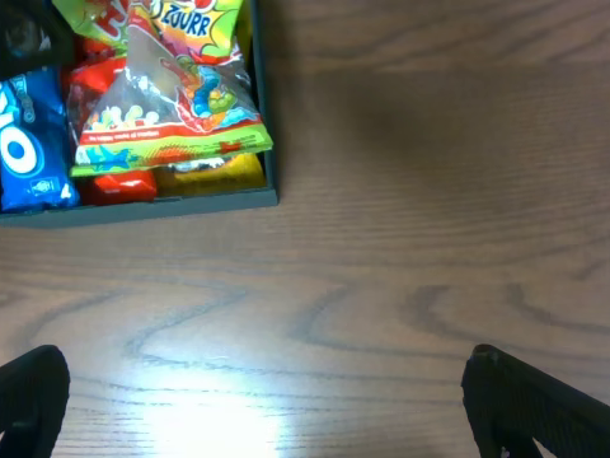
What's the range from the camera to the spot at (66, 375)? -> about 9.2 cm
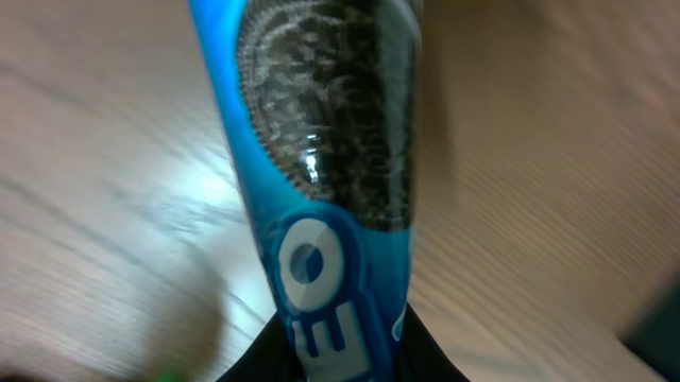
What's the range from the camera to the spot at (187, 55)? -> about 18.3 cm
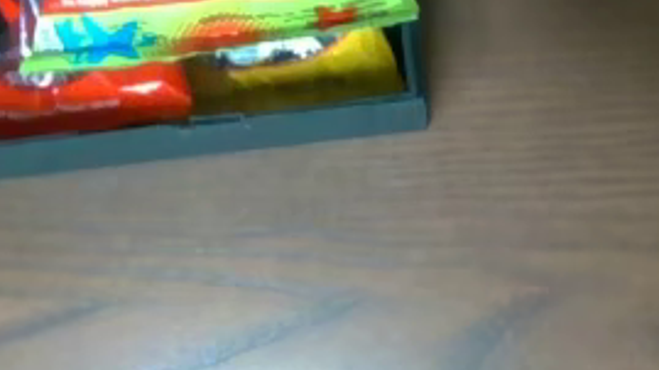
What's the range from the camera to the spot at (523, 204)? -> about 33.1 cm
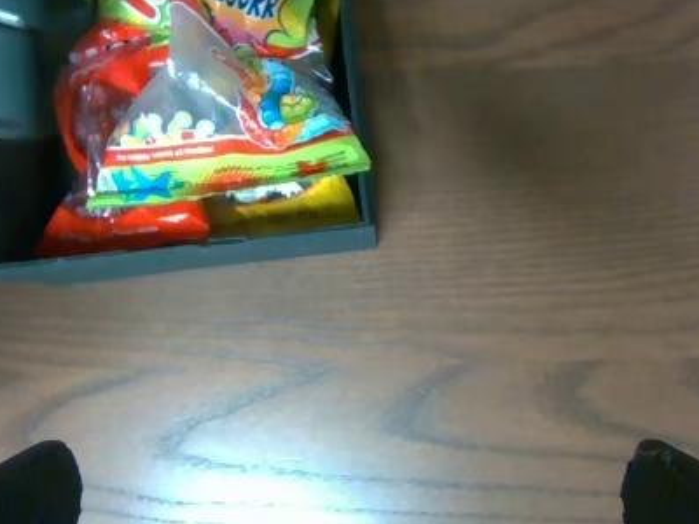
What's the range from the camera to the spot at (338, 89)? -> about 32.6 cm
